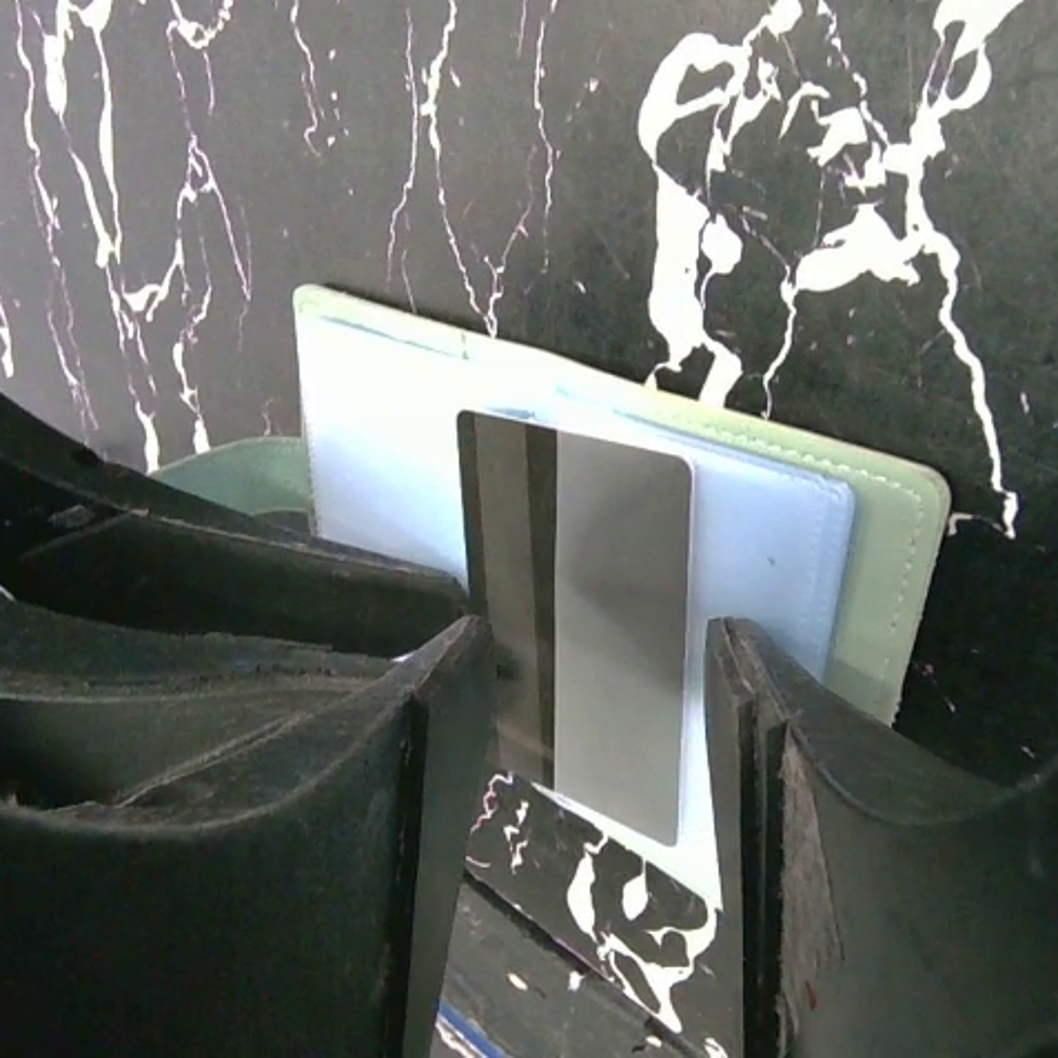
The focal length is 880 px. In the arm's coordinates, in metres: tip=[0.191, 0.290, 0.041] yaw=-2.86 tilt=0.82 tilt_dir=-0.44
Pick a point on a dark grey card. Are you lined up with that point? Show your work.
Dark grey card: pixel (577, 520)
Where the gripper would land if it went straight down: (665, 593)
Offset right in the image ≈ -0.020 m
Offset up in the image ≈ 0.010 m
Image right, in the arm's axes = (cos(yaw), sin(yaw)) = (cos(-2.86), sin(-2.86)) = (-0.961, -0.278)
Image up, in the arm's axes = (-sin(yaw), cos(yaw)) = (0.278, -0.961)
Move = offset right × image right + offset up × image up = -0.020 × (-0.961, -0.278) + 0.010 × (0.278, -0.961) = (0.022, -0.004) m
New position = tip + move = (0.191, 0.290) + (0.022, -0.004) = (0.213, 0.286) m
Length of the move = √(0.022² + (-0.004)²) = 0.022 m
Lined up (within 0.02 m)? 0.022 ≥ 0.02, so no
